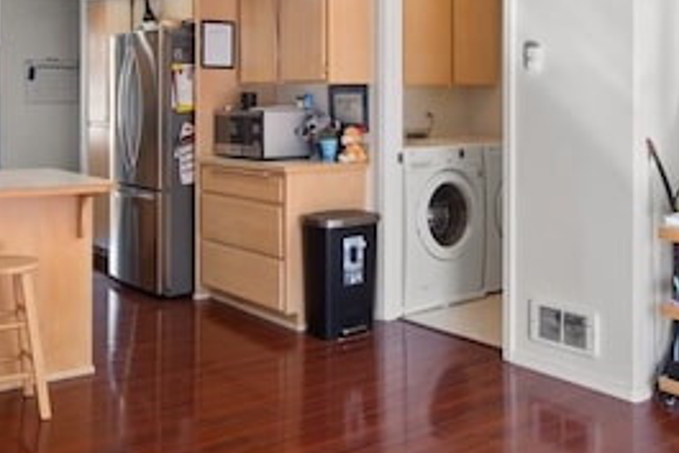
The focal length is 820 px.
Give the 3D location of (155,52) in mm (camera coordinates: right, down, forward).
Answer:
(-1164, -1100, 5010)

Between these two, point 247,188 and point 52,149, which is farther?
point 52,149

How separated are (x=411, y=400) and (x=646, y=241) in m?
1.19

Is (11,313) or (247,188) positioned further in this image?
(247,188)

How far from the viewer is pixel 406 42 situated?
186 inches

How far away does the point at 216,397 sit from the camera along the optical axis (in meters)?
3.54

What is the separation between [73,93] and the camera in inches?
266

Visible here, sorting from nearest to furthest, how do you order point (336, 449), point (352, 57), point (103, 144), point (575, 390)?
1. point (336, 449)
2. point (575, 390)
3. point (352, 57)
4. point (103, 144)

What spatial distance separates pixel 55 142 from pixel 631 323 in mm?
4961

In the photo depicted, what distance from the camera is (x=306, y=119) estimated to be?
490 cm

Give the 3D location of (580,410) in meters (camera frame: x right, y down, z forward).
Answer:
(0.96, 0.72, 3.45)

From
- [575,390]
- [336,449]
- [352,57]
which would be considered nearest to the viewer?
[336,449]

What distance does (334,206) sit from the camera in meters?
4.67

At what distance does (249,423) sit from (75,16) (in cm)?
464

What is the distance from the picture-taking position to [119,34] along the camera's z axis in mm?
5448

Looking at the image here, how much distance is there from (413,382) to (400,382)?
0.19ft

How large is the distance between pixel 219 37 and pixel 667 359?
10.4 ft

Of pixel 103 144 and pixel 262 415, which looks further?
pixel 103 144

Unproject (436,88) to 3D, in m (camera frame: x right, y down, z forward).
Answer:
(0.64, -0.92, 5.37)

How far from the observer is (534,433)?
321 cm

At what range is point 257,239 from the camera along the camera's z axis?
186 inches

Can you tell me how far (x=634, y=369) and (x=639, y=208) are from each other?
666 millimetres

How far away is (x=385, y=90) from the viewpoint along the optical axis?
15.2 feet
